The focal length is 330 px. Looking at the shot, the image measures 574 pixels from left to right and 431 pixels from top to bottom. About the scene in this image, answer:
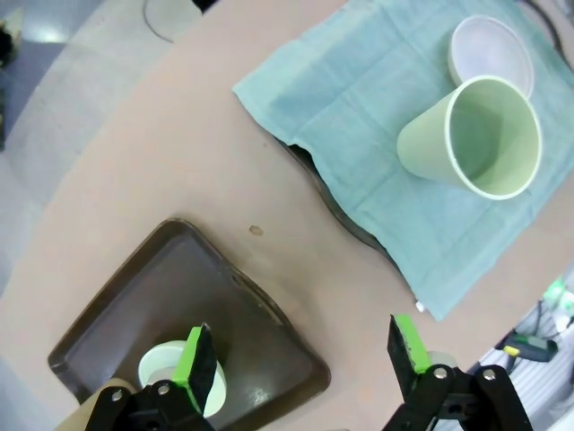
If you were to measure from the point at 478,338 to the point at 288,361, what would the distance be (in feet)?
0.88

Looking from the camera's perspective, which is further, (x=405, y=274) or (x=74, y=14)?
(x=74, y=14)

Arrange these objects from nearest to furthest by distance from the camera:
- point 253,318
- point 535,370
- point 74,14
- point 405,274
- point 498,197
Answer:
point 498,197, point 405,274, point 253,318, point 535,370, point 74,14

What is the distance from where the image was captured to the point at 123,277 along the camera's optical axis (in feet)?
1.23

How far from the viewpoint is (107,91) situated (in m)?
1.21

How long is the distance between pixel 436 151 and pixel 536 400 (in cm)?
79.9

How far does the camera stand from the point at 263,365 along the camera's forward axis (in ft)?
1.31

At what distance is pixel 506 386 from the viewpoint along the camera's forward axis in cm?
7.5

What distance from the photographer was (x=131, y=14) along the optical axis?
1164 millimetres

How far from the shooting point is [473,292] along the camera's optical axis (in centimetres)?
37.3

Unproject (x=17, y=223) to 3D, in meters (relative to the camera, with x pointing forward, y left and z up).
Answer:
(1.324, 1.444, -0.011)

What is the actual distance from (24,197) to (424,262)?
1799 mm

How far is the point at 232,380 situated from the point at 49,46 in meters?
1.82

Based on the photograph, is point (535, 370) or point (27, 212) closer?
point (535, 370)

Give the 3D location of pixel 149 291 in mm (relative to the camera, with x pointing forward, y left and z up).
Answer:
(391, 178, -91)

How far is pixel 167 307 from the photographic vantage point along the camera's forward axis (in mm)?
393

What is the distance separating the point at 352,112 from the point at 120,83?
1265mm

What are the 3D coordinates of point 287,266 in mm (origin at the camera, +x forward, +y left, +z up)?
(379, -1, -53)

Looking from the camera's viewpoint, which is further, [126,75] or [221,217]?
[126,75]

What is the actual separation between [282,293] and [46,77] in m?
1.69

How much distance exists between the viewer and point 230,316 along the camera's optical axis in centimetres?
38.9

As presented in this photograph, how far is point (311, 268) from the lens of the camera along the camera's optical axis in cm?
37.8

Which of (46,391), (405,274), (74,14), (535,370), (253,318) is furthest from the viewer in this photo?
(74,14)
